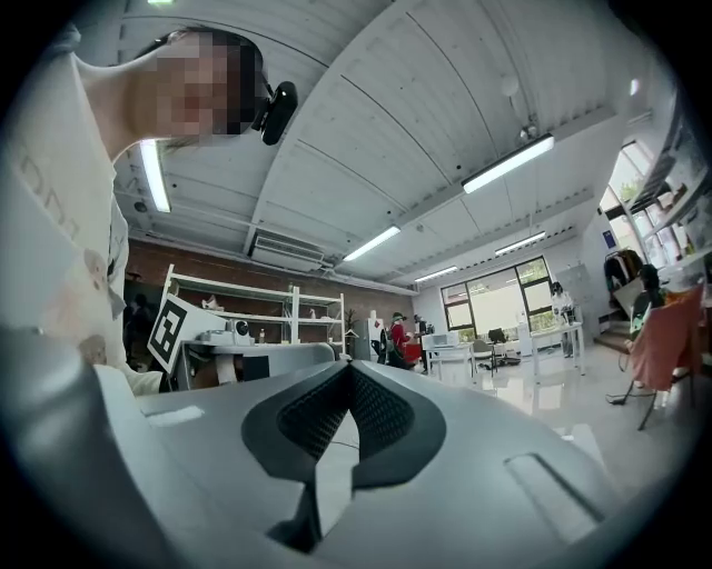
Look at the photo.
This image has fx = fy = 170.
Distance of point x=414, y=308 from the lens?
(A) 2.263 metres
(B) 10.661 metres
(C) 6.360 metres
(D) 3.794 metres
(C) 6.360 metres
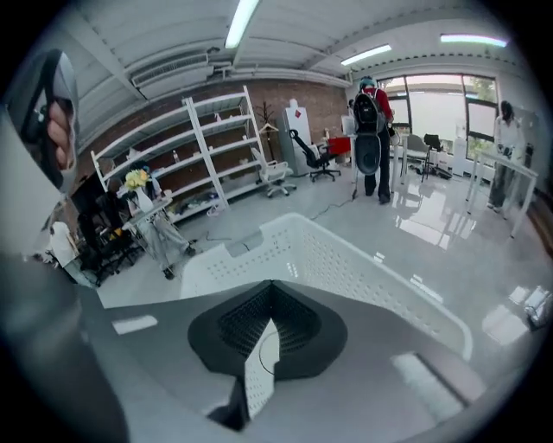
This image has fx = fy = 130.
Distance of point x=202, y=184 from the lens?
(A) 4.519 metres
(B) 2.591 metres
(B) 2.591 metres
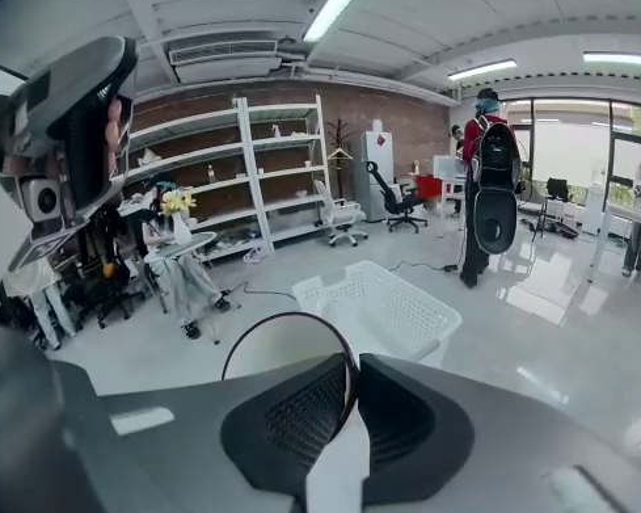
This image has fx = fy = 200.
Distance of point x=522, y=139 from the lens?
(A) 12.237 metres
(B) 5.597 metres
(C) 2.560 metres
(C) 2.560 metres
